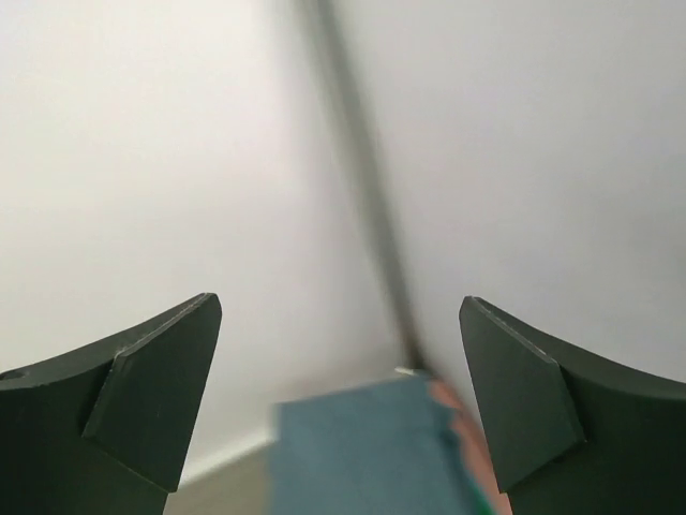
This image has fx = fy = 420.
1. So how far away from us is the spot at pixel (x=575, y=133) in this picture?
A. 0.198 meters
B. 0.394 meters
A
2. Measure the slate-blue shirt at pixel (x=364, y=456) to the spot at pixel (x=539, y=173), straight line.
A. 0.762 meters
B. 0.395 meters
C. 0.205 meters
B
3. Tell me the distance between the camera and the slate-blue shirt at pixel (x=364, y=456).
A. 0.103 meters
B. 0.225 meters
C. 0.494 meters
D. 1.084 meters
C
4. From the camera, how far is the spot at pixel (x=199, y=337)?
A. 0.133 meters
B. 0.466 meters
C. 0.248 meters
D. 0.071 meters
A
